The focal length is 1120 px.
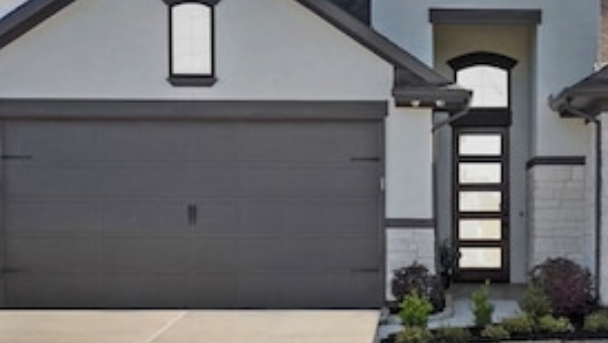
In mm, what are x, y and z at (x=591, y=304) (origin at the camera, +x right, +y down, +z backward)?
(3839, 1789, -14676)

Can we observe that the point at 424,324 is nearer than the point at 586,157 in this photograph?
Yes

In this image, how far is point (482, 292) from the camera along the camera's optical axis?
13299 mm

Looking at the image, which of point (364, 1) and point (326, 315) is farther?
point (364, 1)

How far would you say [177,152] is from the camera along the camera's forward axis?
1581 cm

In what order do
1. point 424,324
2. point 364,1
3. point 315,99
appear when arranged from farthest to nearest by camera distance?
point 364,1 > point 315,99 > point 424,324

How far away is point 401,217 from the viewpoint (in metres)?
15.4

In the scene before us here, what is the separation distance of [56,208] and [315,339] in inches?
195

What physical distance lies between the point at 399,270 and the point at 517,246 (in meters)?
4.04

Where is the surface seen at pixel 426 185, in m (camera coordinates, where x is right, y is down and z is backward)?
(1.69, 0.20, -15.37)

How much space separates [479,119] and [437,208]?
166 cm

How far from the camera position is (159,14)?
15737 mm

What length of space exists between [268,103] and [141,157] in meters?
1.91

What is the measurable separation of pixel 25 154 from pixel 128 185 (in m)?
1.46

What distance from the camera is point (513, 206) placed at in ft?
60.8

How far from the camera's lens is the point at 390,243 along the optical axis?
15.4m

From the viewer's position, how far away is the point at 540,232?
16946 millimetres

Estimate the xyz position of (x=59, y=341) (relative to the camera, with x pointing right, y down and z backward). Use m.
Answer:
(-2.72, 1.91, -13.14)

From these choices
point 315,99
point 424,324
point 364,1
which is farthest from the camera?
point 364,1

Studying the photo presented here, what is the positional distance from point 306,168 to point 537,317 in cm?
402

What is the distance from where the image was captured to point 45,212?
16.0 metres

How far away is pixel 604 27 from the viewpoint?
20123mm
